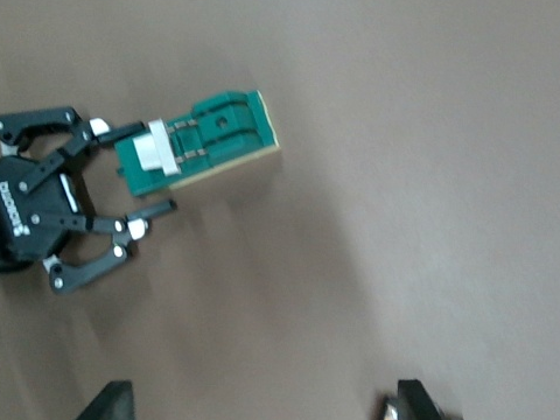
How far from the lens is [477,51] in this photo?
34.4 centimetres

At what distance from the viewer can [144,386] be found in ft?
1.226

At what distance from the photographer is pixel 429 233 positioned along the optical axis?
34.5 cm

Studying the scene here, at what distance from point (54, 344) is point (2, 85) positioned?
0.748 feet

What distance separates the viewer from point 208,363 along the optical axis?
36.7cm

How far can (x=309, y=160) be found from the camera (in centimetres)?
36.0

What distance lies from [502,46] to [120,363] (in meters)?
0.397

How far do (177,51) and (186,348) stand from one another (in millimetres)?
244

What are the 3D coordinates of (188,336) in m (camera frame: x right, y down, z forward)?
(-0.076, 0.105, 0.370)

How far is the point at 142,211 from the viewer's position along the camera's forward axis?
1.154 ft

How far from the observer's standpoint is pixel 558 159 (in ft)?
1.095

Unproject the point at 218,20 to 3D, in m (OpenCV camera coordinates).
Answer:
(-0.050, -0.153, 0.374)

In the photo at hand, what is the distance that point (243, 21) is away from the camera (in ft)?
1.216

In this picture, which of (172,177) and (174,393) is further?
(174,393)

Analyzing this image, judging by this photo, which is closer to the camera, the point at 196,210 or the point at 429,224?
the point at 429,224

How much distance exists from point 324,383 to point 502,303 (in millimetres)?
151

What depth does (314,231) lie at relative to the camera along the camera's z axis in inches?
14.09

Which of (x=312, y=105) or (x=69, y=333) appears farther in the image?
(x=69, y=333)

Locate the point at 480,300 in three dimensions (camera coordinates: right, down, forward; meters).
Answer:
(0.154, 0.070, 0.338)

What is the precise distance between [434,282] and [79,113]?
0.323 meters

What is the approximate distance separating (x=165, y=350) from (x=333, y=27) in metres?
0.295
